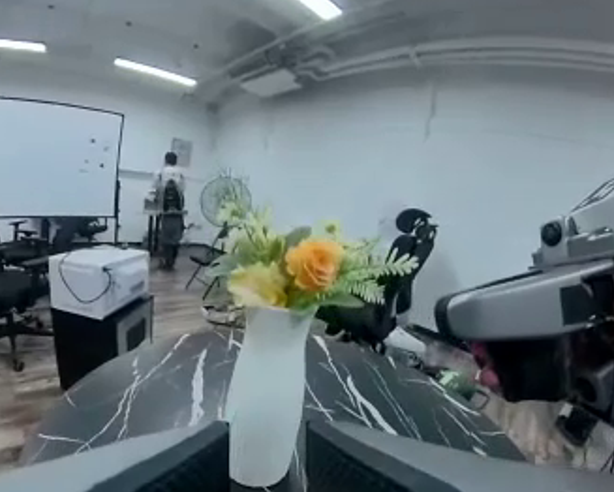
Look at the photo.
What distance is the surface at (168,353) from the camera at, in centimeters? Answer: 51 cm.
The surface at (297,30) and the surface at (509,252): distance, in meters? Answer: 3.11 m.
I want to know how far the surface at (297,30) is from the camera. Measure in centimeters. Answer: 279 cm.
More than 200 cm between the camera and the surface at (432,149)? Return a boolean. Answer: True
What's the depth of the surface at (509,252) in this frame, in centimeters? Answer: 246 cm.
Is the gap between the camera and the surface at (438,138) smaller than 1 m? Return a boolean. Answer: False
